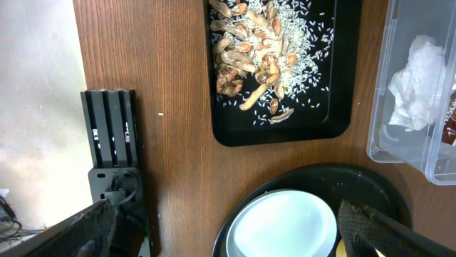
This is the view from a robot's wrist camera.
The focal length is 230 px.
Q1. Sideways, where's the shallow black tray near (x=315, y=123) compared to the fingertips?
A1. right 13.2 cm

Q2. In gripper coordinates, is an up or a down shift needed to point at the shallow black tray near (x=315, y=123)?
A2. down

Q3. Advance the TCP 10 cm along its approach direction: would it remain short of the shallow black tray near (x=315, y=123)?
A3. yes

